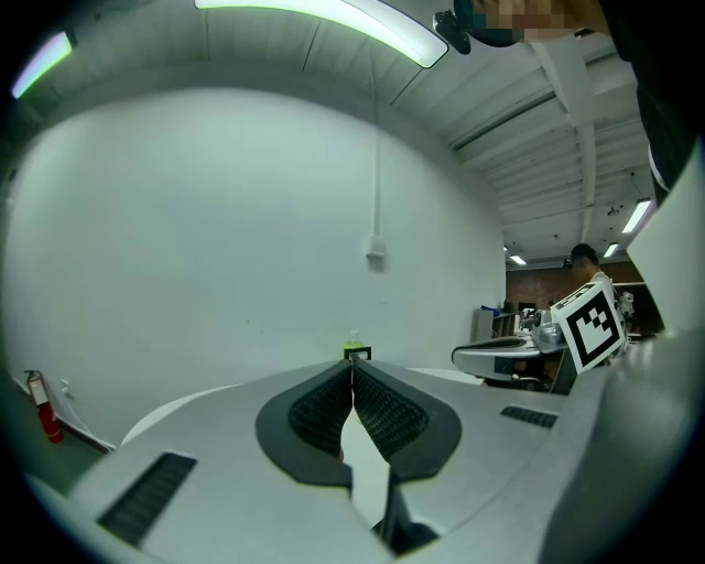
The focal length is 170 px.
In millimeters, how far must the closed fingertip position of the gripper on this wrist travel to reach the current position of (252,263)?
636

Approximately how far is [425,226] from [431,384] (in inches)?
43.60

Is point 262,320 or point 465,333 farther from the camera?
point 465,333

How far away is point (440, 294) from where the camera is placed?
3.376ft

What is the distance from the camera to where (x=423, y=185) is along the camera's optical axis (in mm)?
1027

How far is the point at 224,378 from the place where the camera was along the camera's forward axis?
51.1 centimetres

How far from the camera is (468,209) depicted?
128.7 centimetres

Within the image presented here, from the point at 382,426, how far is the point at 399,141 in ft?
4.711

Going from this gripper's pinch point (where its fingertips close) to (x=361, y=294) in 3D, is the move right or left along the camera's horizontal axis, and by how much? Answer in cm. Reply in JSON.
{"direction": "right", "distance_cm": 4.3}

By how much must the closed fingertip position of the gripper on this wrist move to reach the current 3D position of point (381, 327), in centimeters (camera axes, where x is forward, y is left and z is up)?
(71.2, -14.7, -19.2)

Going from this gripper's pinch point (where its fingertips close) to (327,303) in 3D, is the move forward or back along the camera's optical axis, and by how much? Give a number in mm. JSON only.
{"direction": "forward", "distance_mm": 605}

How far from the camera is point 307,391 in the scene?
67mm

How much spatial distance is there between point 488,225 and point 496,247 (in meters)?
0.282

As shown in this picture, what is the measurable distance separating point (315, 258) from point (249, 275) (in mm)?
278

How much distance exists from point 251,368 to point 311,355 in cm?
25.2

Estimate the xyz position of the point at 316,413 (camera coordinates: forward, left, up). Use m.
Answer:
(0.068, 0.017, -0.066)

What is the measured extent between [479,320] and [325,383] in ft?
5.209

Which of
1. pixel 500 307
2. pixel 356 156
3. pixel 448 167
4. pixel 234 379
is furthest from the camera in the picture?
pixel 500 307

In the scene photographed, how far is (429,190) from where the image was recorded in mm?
1050

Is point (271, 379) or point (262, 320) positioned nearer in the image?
point (271, 379)

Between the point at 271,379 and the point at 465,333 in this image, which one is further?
the point at 465,333

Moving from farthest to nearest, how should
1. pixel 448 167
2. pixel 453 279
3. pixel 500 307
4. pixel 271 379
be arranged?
pixel 500 307 > pixel 448 167 > pixel 453 279 > pixel 271 379

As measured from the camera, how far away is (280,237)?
644 mm

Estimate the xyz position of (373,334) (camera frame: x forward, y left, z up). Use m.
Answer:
(0.802, -0.114, -0.273)

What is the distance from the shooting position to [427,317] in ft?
3.177

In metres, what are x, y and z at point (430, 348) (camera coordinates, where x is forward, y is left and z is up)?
(0.972, -0.510, -0.447)

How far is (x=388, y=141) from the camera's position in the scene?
92.3cm
